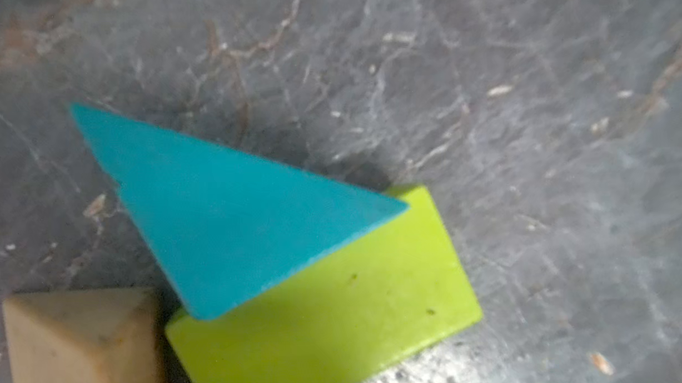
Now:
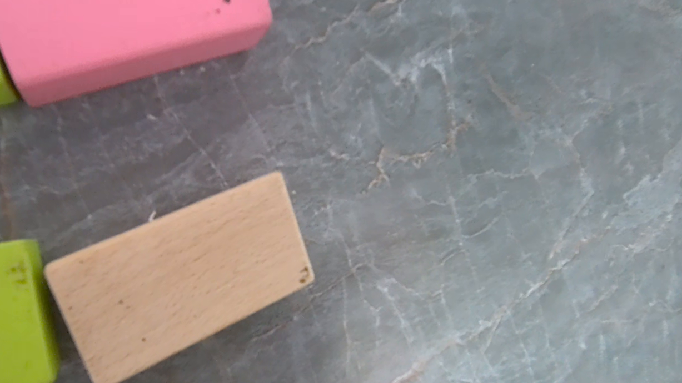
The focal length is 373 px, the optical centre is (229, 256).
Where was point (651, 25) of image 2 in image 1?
out of view
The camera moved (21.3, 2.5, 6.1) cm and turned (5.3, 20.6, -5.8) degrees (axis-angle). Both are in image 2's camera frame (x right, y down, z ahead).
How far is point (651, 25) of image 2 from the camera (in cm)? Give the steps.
Match in image 1: out of view, so can't triangulate
Depth ≈ 16.0 cm
